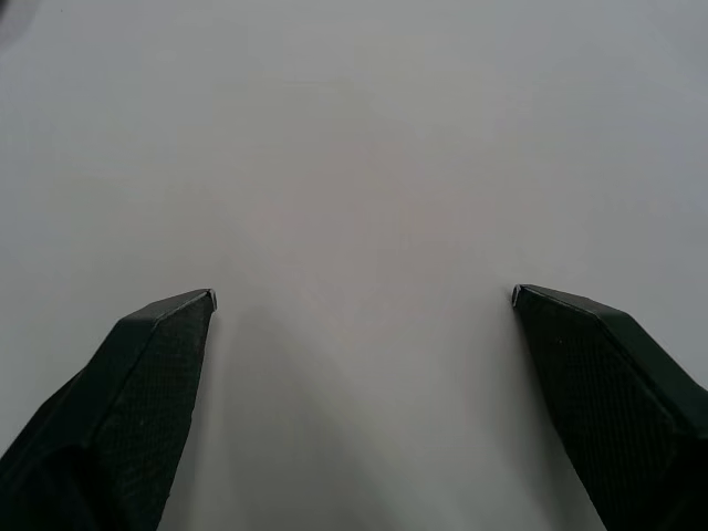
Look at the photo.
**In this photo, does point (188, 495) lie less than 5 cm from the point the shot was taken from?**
No.

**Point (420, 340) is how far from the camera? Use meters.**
Roughly 0.098 m from the viewpoint.

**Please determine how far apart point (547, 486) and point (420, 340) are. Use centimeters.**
My estimate is 3.7 cm.

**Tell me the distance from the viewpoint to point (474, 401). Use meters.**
Around 0.091 m.

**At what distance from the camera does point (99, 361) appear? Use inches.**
About 2.5 in from the camera.

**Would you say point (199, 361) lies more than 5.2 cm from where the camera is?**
Yes.

